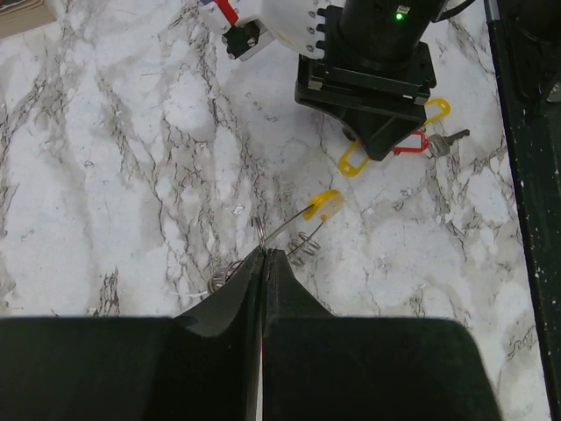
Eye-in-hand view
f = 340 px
- In the camera's view, which way would the bare key at (x=439, y=144) need to slide to line up with the yellow plastic segment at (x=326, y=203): left or right?
= left
- Which side of the bare key at (x=439, y=144), left or right in the camera view, faces away from the yellow plastic segment?
= right
